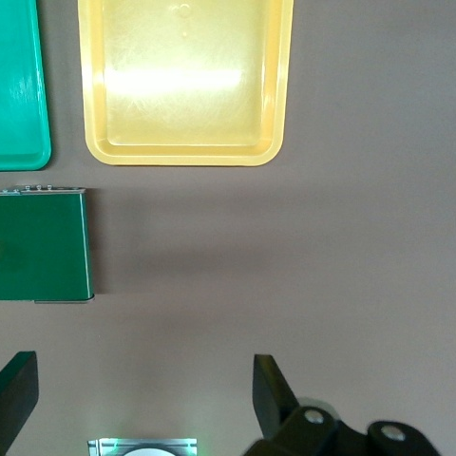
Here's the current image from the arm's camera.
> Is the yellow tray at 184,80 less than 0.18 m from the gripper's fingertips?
no
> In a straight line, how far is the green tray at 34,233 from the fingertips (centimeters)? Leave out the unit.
37.6
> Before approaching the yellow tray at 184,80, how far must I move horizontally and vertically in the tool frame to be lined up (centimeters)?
right 3.0, up 22.1
